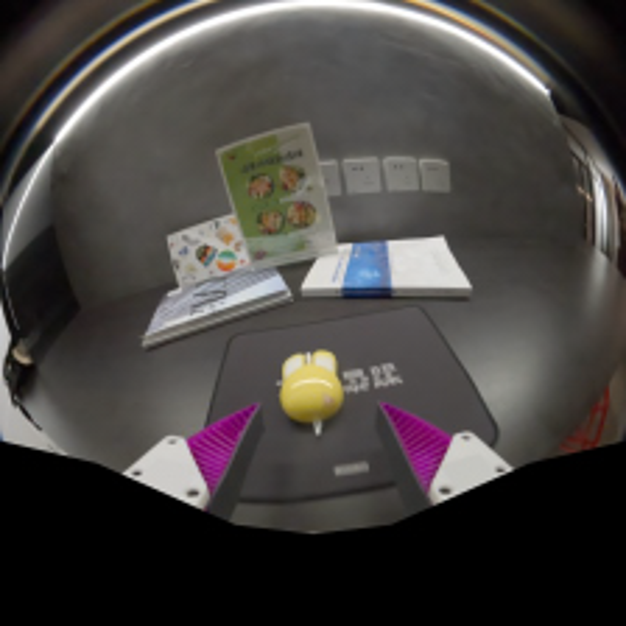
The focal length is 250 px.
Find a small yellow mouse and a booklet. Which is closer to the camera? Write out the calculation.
Small yellow mouse: at (311, 392), depth ≈ 21.0 cm
Booklet: at (275, 183), depth ≈ 47.3 cm
Compare the depths: 21.0 < 47.3
Closer: small yellow mouse
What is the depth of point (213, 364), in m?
0.33
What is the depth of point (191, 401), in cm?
27.0
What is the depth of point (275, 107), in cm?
43.1
